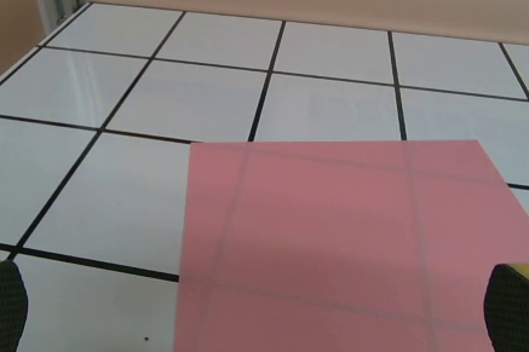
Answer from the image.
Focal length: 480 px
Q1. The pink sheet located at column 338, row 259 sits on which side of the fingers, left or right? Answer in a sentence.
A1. To grasp the pink sheet located at column 338, row 259, the jaws have to slide right.

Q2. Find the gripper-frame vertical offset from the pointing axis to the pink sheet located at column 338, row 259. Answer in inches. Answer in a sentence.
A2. The TCP, moving up or down in the gripper frame to center on the pink sheet located at column 338, row 259, needs to go 3.9 in down.

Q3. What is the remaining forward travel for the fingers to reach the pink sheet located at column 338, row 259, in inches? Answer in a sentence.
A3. The axial distance from the jaws to the pink sheet located at column 338, row 259 is 4.4 in.

